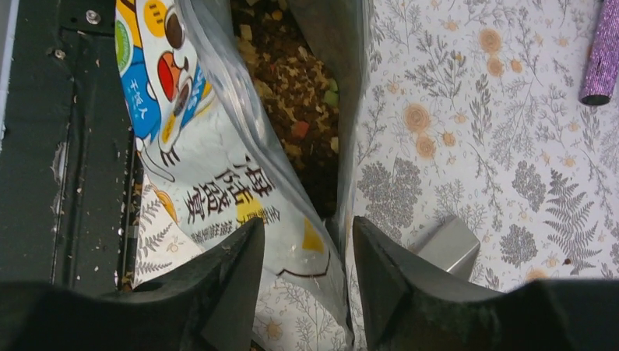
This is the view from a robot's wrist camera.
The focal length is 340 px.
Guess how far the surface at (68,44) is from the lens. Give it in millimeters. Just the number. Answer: 369
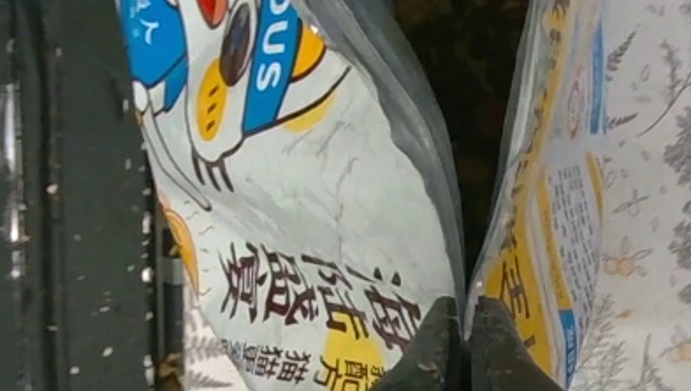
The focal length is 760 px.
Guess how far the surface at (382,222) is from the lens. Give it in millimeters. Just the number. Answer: 166
